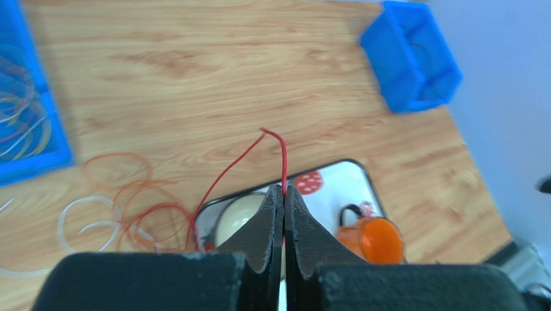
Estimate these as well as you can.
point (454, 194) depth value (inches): 29
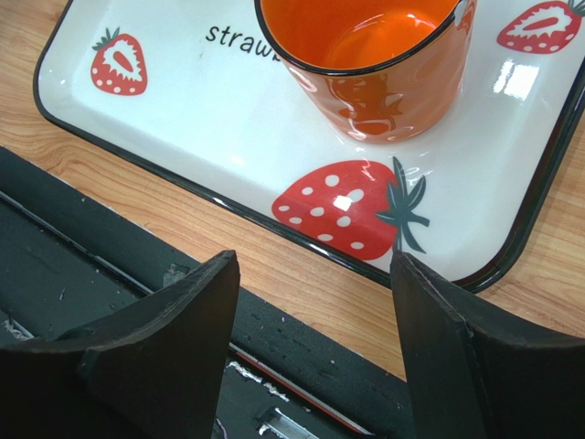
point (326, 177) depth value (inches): 9
